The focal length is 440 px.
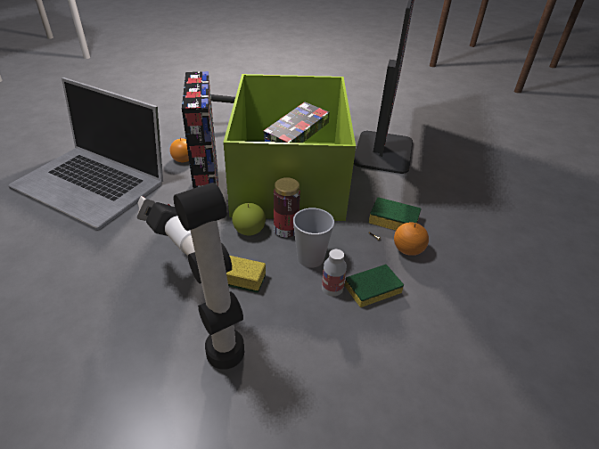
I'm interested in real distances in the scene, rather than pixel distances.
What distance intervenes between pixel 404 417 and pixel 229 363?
1.030 ft

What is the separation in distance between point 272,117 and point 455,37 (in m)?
1.421

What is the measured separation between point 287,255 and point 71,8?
1550mm

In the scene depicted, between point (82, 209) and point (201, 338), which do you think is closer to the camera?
point (201, 338)

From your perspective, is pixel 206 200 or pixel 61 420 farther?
pixel 61 420

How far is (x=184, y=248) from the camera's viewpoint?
798 mm

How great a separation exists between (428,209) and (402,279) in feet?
0.915

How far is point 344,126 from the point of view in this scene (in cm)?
118.2

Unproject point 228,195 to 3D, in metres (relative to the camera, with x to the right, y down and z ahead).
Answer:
(-0.177, -0.072, 1.094)

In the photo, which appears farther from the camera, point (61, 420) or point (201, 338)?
point (201, 338)

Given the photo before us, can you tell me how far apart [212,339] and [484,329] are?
538 millimetres

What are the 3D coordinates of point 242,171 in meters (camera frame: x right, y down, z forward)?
(-0.135, -0.126, 1.047)

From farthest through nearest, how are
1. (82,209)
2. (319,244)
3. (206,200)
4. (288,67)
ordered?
(288,67)
(82,209)
(319,244)
(206,200)

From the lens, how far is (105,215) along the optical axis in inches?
43.58

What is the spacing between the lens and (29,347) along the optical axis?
0.819m

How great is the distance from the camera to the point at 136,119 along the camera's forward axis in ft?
3.809

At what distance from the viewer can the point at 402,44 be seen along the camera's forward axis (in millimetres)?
936

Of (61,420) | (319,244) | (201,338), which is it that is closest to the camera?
(61,420)

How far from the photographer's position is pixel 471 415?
2.505 feet

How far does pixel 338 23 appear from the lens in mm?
2444

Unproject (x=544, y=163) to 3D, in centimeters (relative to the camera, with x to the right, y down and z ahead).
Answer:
(75.1, -18.8, 139.5)

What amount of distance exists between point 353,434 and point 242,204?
1.857 ft

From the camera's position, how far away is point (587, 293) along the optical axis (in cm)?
98.9
